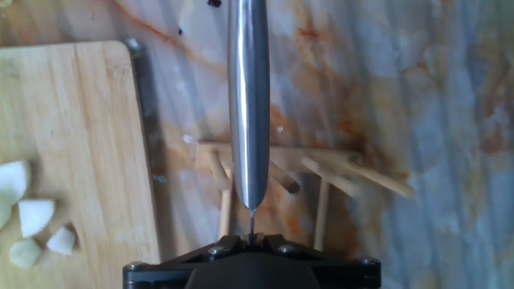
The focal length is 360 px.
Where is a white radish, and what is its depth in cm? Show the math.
Position in the image: (36, 209)
Opposite edges: (36, 199), (39, 231)
Apparent size = sqrt((39 - 36)**2 + (231 - 199)**2) = 32 px
Actual size ~ 2.4 cm
Distance from the camera = focal length * actual size / apparent size = 360 * 2.4 / 32 = 27.0 cm
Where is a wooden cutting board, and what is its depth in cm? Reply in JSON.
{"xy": [70, 117], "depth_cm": 27.9}
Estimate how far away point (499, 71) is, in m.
0.386
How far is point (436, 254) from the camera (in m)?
0.404
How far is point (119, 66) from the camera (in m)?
0.281
